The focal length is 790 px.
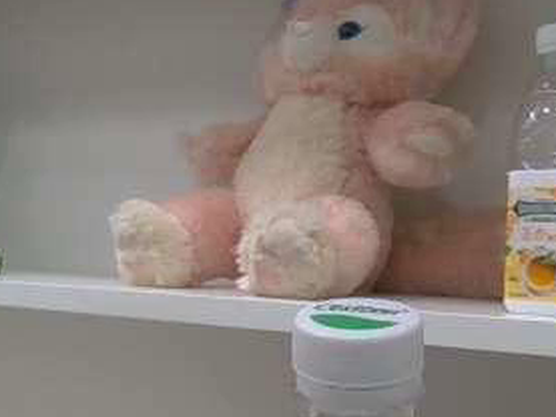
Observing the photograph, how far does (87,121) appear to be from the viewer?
2.833ft

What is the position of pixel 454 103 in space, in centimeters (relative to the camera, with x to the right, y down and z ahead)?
(14.7, -8.7, 65.6)

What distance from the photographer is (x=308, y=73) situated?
600 millimetres

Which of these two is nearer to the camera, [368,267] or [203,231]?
[368,267]

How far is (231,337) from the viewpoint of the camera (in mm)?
751

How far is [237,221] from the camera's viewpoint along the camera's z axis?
59.0 cm

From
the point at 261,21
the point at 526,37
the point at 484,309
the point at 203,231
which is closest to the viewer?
the point at 484,309

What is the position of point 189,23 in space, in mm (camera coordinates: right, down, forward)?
(-87, -183, 802)

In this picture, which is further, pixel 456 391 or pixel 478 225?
pixel 456 391

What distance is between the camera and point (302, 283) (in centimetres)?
47.7

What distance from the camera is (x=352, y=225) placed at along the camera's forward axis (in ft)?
1.656

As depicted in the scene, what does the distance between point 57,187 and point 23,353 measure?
19.2 cm

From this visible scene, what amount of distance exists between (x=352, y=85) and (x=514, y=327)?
0.840 ft

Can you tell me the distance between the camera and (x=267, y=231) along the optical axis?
481mm

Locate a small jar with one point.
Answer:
(360, 407)

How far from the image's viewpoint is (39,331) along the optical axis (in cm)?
88.0

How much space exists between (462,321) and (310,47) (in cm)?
27.4

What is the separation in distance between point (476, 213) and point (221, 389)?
0.312 m
